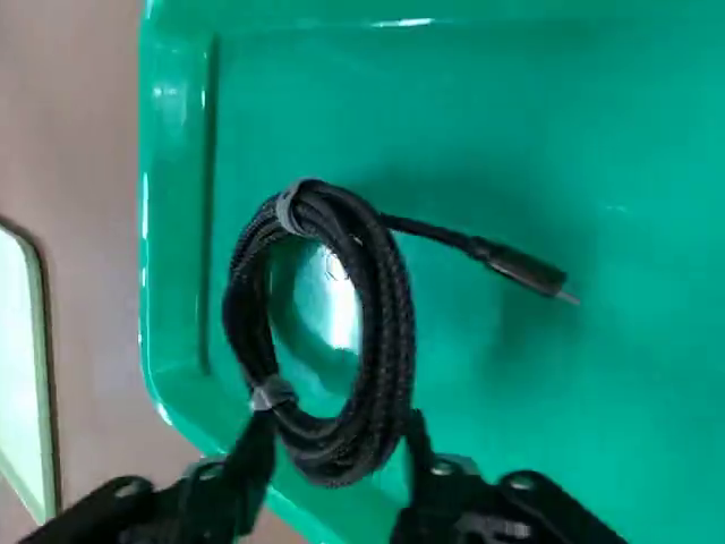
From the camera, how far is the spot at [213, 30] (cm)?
It's 23.0 cm away.
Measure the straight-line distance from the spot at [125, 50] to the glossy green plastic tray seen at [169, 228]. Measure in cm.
14.5 cm
